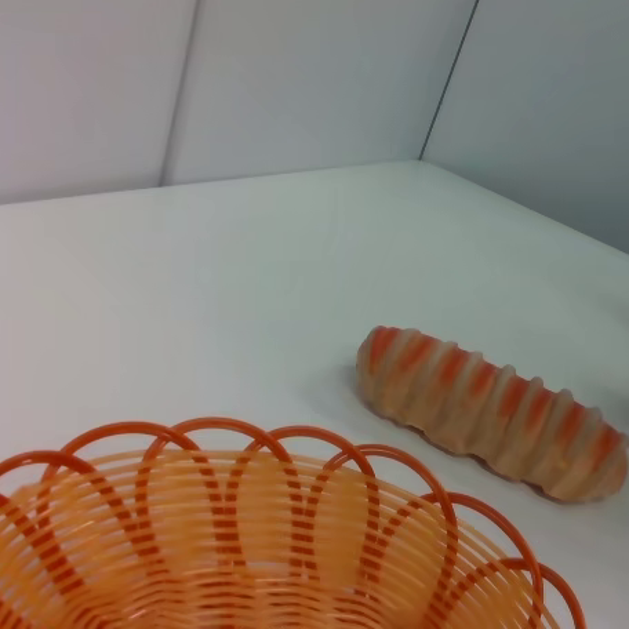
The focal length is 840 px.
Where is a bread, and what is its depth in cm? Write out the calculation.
Pixel: (491, 411)
Edges: (358, 354), (625, 475)
Apparent span = √((625 - 358)² + (475 - 354)²) = 293 px
True span ≈ 13.5 cm
Distance = focal length · true span / apparent span = 840 · 13.5 / 293 = 38.7 cm
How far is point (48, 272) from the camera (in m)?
0.424
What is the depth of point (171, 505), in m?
0.282
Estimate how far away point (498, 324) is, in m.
0.556
